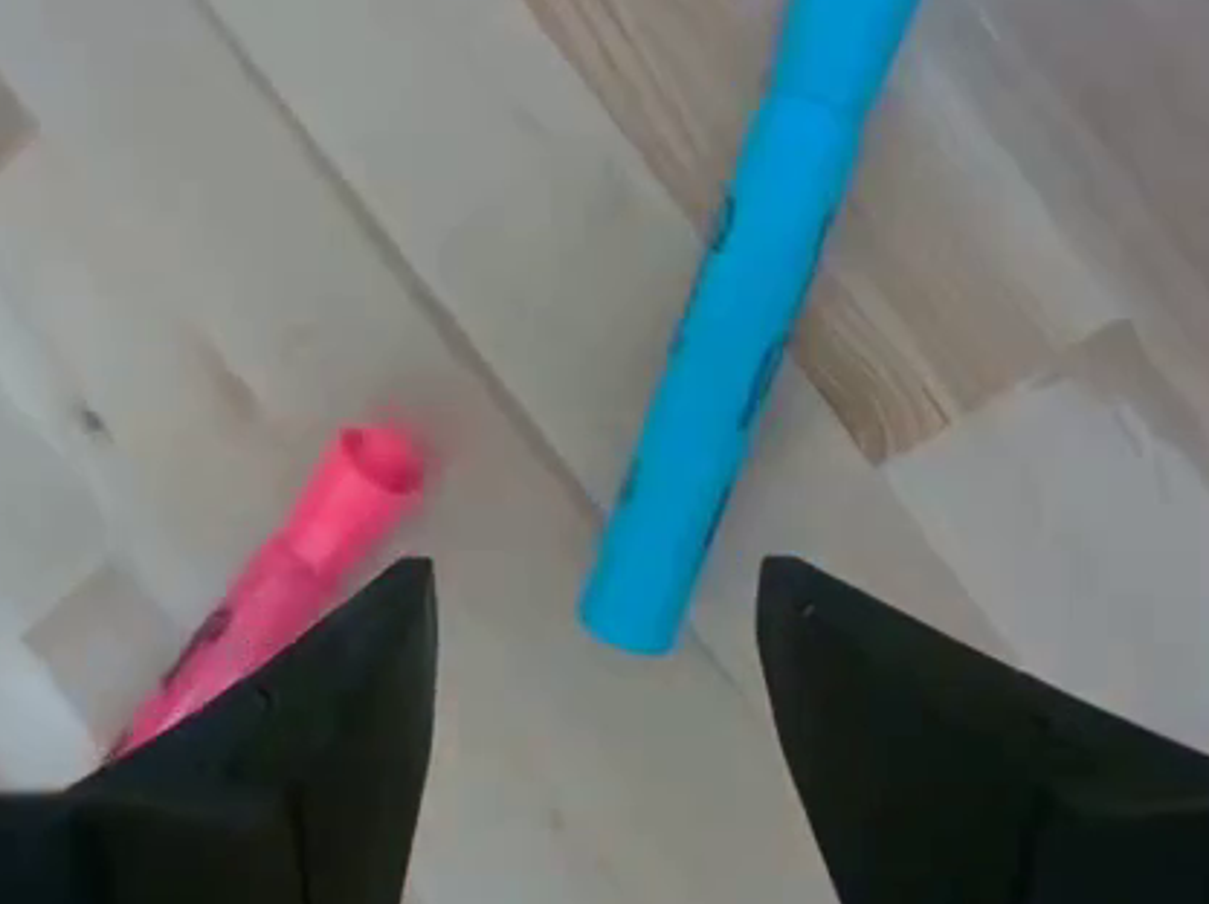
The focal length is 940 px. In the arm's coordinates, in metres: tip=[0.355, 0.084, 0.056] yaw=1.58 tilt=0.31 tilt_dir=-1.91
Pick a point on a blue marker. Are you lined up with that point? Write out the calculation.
Blue marker: at (755, 279)
Going straight down, the gripper lands at: (660, 468)
Error right in the picture ≈ 0.013 m
Error up in the picture ≈ 0.031 m
Picture right, in the arm's axes = (cos(yaw), sin(yaw)) = (cos(1.58), sin(1.58)) = (-0.009, 1.000)
Picture up, in the arm's axes = (-sin(yaw), cos(yaw)) = (-1.000, -0.009)
Move = error right × picture right + error up × picture up = 0.013 × (-0.009, 1.000) + 0.031 × (-1.000, -0.009) = (-0.031, 0.013) m
Goal = tip + move = (0.355, 0.084) + (-0.031, 0.013) = (0.324, 0.097) m
Distance to move = √((-0.031)² + 0.013²) = 0.034 m
Lined up (within 0.02 m)? 0.034 ≥ 0.02, so no
